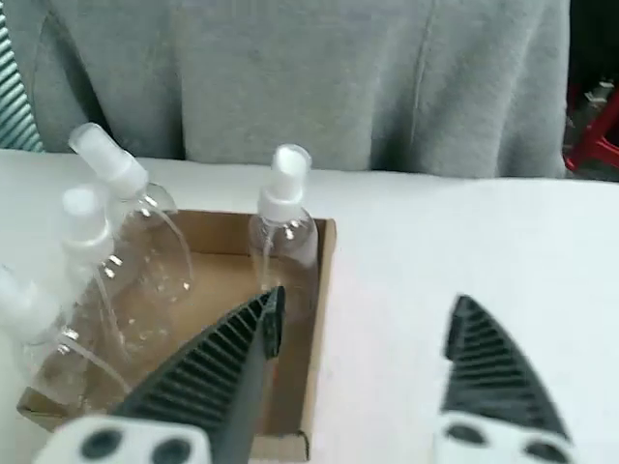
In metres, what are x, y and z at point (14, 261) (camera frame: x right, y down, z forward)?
(-0.250, 0.024, 0.359)

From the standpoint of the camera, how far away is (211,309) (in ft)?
1.069

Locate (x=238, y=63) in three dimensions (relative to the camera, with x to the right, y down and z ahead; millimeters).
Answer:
(-65, -138, 355)

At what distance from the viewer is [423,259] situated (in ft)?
1.173

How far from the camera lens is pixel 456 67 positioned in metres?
0.353

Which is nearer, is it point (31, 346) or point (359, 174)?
point (31, 346)

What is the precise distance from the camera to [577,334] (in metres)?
0.313

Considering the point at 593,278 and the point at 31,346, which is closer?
the point at 31,346

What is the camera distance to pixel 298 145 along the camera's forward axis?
407 mm

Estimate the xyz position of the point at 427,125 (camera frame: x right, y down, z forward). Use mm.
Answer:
(99, -98, 400)

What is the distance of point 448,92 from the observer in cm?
37.0

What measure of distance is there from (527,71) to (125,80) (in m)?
0.356

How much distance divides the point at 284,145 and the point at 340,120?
6.2 centimetres

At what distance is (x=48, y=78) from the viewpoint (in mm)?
427

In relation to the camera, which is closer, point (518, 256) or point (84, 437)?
point (84, 437)

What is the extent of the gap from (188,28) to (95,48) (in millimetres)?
114

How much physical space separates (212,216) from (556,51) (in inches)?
11.72

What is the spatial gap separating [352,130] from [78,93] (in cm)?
28.8

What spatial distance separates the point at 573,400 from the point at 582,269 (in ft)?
0.377

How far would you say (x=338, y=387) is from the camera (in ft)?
0.944

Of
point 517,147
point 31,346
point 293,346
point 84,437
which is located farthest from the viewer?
point 517,147

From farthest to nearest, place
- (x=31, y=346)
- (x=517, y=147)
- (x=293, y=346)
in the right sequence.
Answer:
1. (x=517, y=147)
2. (x=293, y=346)
3. (x=31, y=346)

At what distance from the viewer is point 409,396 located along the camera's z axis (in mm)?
284
